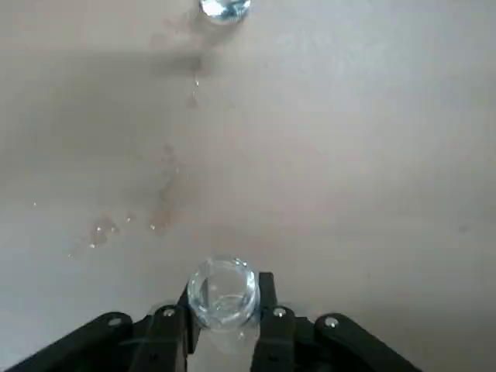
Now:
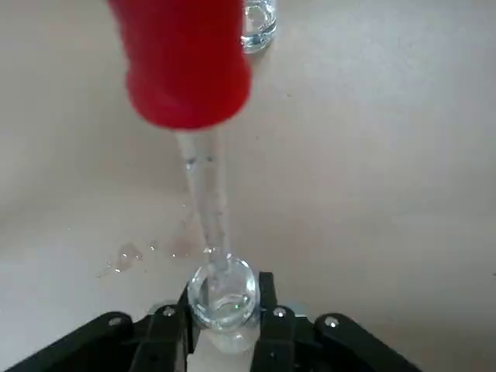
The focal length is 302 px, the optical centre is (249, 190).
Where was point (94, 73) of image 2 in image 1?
[59, 41]
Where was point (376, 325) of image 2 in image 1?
[356, 282]
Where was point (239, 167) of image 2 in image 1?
[218, 136]
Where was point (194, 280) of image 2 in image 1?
on the gripper
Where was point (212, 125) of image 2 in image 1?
moved
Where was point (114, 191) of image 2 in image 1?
[85, 164]
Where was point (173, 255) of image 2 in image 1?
[151, 226]
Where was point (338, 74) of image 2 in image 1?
[311, 45]
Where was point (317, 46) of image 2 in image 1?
[290, 18]
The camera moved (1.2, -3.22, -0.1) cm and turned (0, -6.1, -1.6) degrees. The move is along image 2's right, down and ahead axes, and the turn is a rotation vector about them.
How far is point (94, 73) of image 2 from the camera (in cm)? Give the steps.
Same point in image 1: (59, 41)
Lens distortion: small
Corrected for the turn = (59, 41) rotated by (0, 6.1, 1.6) degrees = (105, 45)
Shift in y = 45 − 73 = -28 px
Pixels from centre = 45 − 190 = -145 px
Depth = (focal length × move down − pixels from centre × move ahead) / shift = (302 × (-3.22) − (-145) × (-0.1)) / (-28) = (-972.44 − 14.5) / (-28) = -986.94 / (-28) = 35.2 cm
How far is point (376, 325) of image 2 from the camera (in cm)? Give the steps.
Same point in image 1: (356, 282)
Lens distortion: small
Corrected for the turn = (356, 282) rotated by (0, 6.1, 1.6) degrees = (391, 290)
Shift in y = 290 − 325 = -35 px
Pixels from centre = 290 − 190 = 100 px
Depth = (focal length × move down − pixels from centre × move ahead) / shift = (302 × (-3.22) − 100 × (-0.1)) / (-35) = (-972.44 − (-10)) / (-35) = -962.44 / (-35) = 27.5 cm
